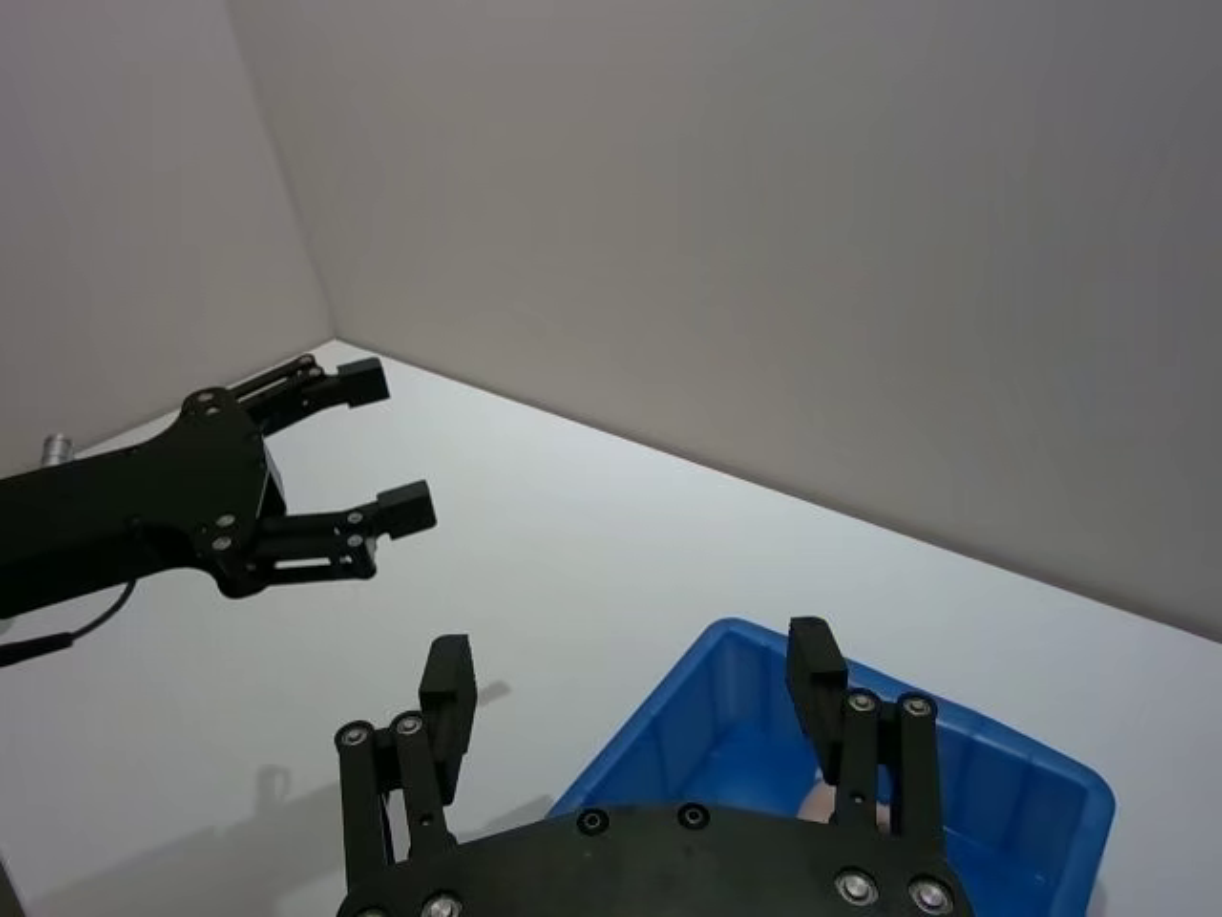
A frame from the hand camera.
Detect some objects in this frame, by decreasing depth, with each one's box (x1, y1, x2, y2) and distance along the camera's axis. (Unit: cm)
1. light pink object: [798, 779, 890, 833], 32.5 cm
2. blue plastic bin: [552, 619, 1115, 917], 30.8 cm

